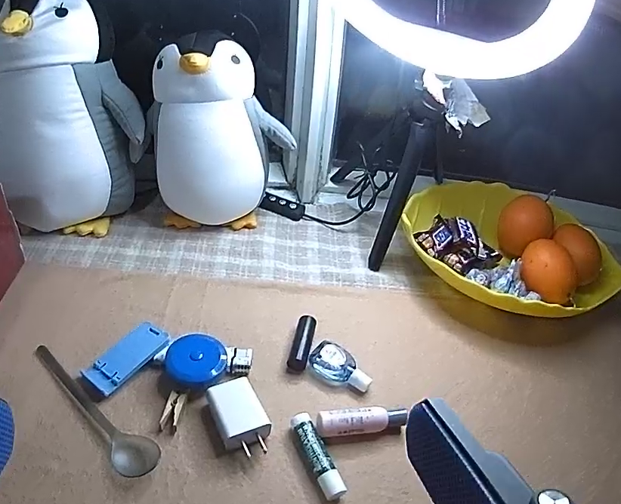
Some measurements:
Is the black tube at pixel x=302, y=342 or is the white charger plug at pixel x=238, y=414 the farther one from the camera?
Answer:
The black tube
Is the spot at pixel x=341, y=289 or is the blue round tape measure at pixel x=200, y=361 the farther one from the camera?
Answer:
The spot at pixel x=341, y=289
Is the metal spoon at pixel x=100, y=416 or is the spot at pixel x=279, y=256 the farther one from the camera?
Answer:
The spot at pixel x=279, y=256
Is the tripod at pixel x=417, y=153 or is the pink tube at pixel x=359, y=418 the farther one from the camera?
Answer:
The tripod
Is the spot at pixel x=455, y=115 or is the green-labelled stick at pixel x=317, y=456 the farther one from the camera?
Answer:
The spot at pixel x=455, y=115
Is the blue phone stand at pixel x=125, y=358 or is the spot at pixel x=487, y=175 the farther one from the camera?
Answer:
The spot at pixel x=487, y=175
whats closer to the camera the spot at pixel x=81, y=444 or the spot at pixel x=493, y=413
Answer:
The spot at pixel x=81, y=444
